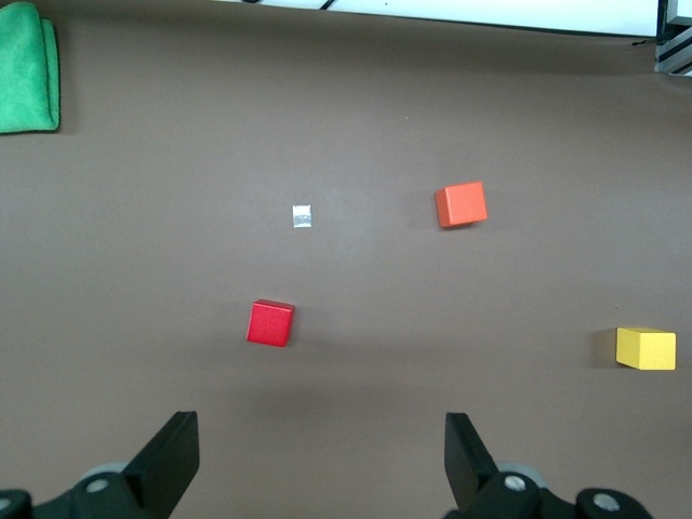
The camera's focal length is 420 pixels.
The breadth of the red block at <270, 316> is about 5 cm.
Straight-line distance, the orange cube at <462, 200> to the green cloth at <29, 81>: 57 cm.
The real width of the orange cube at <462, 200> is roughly 6 cm.
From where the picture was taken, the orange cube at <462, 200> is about 53 cm away.
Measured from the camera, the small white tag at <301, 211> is 57 cm away.
